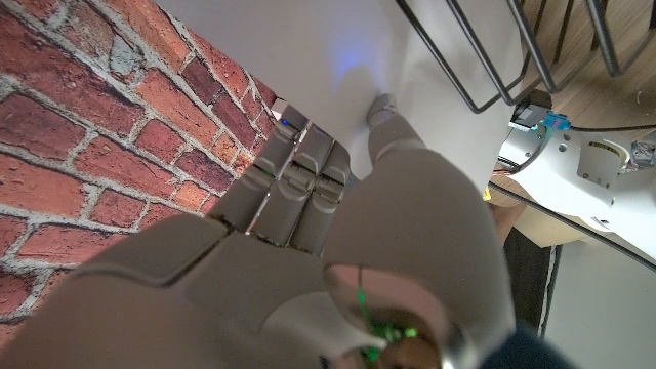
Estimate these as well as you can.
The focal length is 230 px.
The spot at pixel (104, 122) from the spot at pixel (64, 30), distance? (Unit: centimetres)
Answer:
11.5
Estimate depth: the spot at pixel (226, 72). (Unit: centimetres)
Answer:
52.1
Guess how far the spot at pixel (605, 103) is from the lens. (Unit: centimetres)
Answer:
30.4
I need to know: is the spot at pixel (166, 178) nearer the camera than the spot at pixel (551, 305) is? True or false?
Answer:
True.
